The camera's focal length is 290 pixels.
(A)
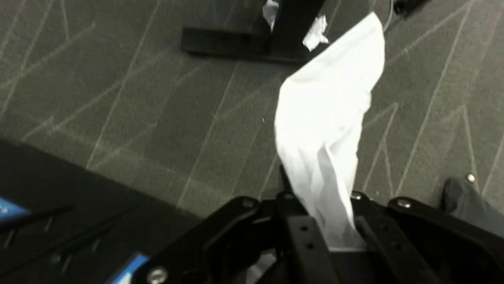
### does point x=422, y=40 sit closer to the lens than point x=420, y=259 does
No

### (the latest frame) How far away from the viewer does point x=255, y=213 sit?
11.8 centimeters

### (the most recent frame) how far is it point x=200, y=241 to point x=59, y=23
112.1 centimeters

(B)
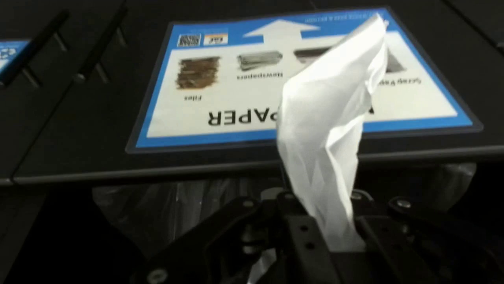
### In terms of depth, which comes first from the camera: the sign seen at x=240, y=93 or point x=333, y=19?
The sign seen at x=240, y=93

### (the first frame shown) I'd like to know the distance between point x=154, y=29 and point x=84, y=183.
53.8 centimeters

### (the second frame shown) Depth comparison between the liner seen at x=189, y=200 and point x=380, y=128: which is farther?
The liner seen at x=189, y=200

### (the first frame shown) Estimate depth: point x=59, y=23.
93.8 centimeters

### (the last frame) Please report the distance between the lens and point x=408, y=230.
11.6 centimeters

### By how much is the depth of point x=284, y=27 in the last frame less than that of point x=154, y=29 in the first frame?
58.6 centimeters

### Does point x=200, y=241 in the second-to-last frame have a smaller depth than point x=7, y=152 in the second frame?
Yes

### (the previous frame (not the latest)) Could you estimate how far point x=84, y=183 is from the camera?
71.2 centimeters

